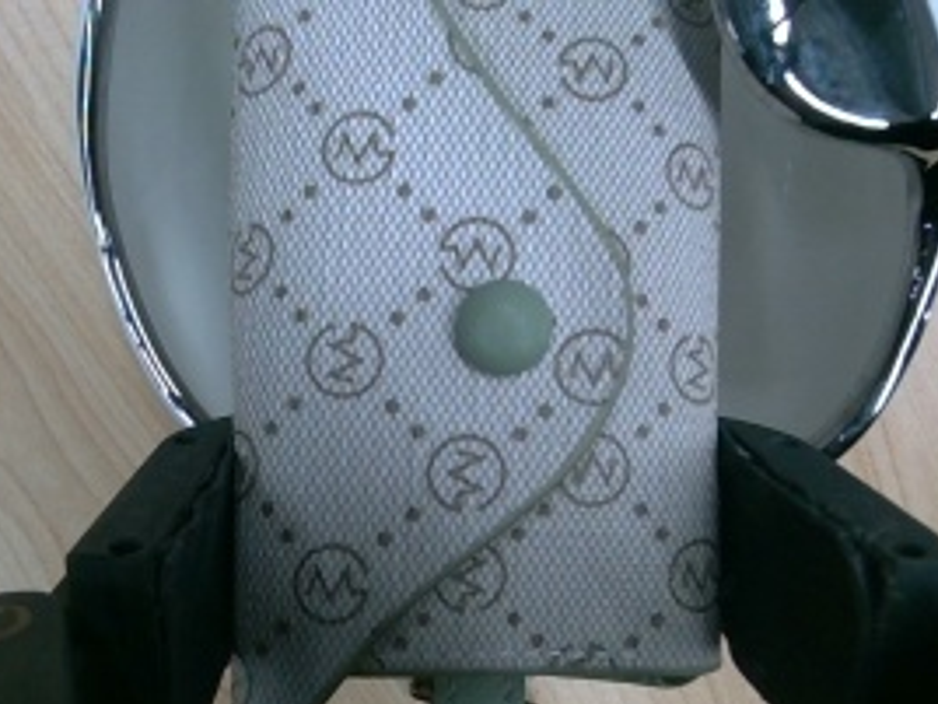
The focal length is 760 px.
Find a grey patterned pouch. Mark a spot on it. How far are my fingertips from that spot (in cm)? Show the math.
Where the fingertips would meet: at (468, 464), depth ≈ 11.2 cm
Grey patterned pouch: at (474, 352), depth ≈ 8.3 cm
Forward = object depth - fingertip depth = 8.3 - 11.2 = -2.9 cm
Right of the fingertips ≈ -0.2 cm
Down from the fingertips ≈ -1.4 cm
Total distance = √(forward² + right² + down²) = √((-2.9)² + (-0.2)² + (-1.4)²) = 3.2 cm
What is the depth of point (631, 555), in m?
0.086
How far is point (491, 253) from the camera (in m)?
0.084
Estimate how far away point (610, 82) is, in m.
0.084
